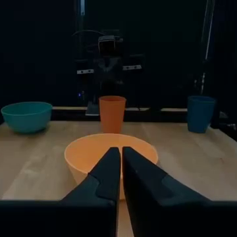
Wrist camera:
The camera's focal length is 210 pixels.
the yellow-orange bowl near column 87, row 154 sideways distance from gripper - 0.034 meters left
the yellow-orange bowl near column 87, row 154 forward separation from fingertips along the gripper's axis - 0.264 meters
